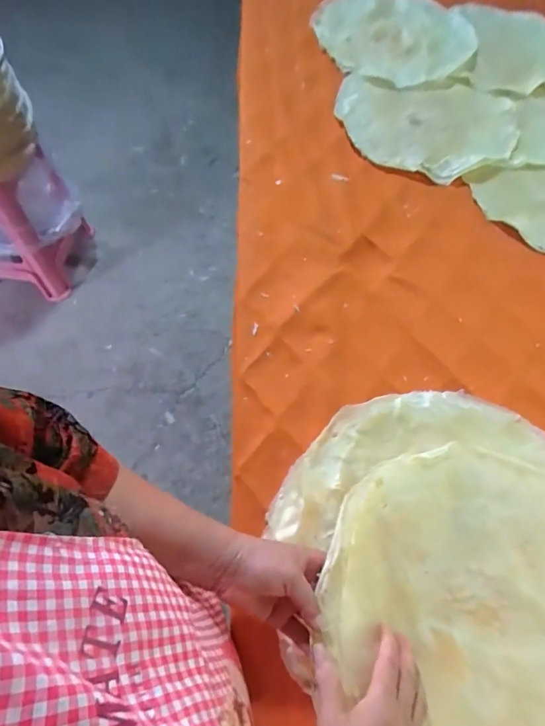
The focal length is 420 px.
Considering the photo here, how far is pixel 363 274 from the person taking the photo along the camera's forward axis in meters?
0.70

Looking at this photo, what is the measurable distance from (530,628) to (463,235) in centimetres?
60.1

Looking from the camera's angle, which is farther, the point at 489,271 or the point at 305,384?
the point at 489,271

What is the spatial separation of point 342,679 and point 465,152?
90.4 centimetres

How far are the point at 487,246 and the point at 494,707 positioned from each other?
0.67 metres

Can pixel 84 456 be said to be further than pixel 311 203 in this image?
No

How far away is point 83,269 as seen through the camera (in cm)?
166.0

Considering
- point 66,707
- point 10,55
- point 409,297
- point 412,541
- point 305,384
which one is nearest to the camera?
point 66,707

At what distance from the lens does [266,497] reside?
0.55 m

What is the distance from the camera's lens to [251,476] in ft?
1.81

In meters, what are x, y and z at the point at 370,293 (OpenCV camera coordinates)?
(0.160, -0.114, 0.687)

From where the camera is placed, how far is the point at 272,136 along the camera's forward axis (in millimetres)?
826

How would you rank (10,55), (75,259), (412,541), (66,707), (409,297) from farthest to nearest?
(75,259) → (10,55) → (409,297) → (412,541) → (66,707)

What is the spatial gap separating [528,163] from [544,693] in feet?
2.90

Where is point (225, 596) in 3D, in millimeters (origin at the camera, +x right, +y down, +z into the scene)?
(-46, 227, 407)

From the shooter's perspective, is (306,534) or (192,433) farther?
(192,433)

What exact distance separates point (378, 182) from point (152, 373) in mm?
1012

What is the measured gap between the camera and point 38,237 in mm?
1372

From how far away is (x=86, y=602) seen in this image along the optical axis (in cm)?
21.6

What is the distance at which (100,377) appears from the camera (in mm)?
1501

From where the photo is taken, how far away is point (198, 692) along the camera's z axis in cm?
24.0

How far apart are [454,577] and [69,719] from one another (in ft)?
1.42

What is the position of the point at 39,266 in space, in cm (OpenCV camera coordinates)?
(-80.8, -33.4, 145.5)
